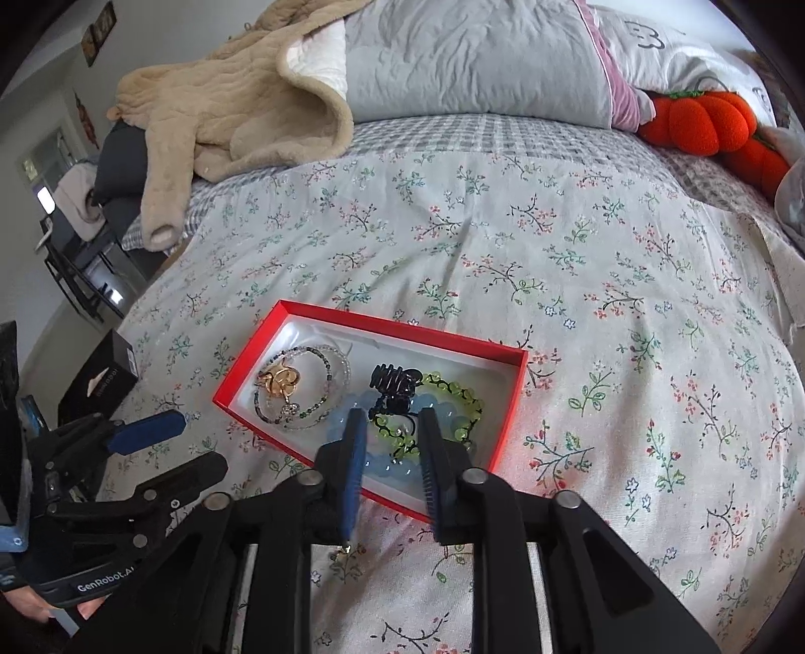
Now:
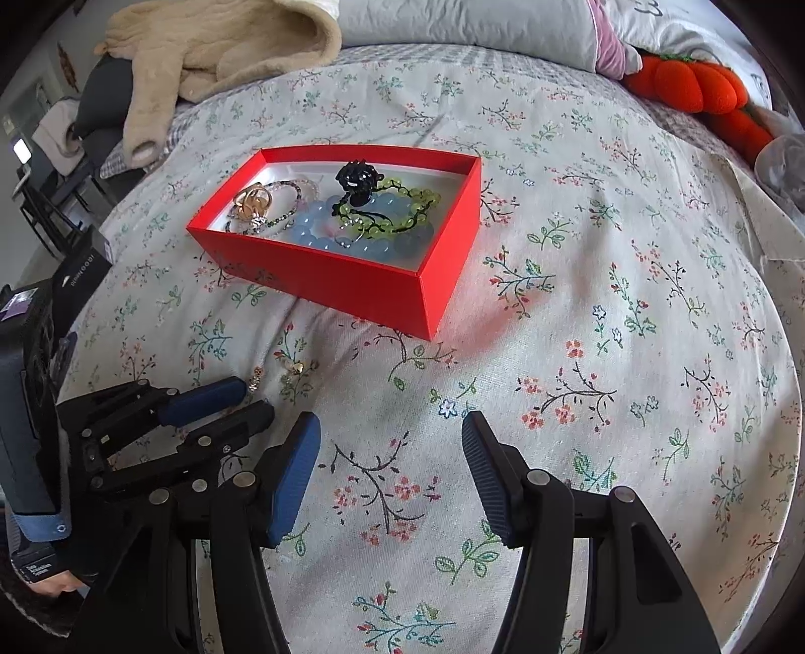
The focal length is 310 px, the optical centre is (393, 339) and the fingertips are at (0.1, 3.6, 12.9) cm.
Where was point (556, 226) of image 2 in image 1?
[597, 381]
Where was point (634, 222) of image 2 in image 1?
[674, 350]
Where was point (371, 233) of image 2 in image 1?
[412, 452]
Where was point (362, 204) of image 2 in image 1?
[401, 414]
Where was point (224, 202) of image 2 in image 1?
[248, 369]
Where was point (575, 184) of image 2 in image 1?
[616, 314]
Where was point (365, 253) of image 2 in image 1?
[408, 478]
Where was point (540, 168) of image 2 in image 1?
[579, 298]
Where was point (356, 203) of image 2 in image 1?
[394, 410]
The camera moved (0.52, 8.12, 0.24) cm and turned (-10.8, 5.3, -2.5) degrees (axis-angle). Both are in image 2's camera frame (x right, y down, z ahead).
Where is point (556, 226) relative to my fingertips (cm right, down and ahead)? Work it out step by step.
In image 1: (597, 381)
Lens distortion: too large to triangulate
Estimated depth: about 19.0 cm
Right of the camera: about 11.7 cm
Down from the camera: about -8.1 cm
From the fingertips = (right, down, depth) - fingertips = (11.7, -8.1, 19.0) - (0.1, 3.6, 12.9) = (11.6, -11.7, 6.1) cm
Is that point where the fingertips would close? no
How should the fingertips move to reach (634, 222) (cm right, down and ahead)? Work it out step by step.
In image 1: (674, 350)
Lens distortion: too large to triangulate
Estimated depth: about 18.2 cm
Right of the camera: about 19.7 cm
Down from the camera: about -9.5 cm
From the fingertips = (right, down, depth) - fingertips = (19.7, -9.5, 18.2) - (0.1, 3.6, 12.9) = (19.6, -13.1, 5.3) cm
Is that point where the fingertips would close? no
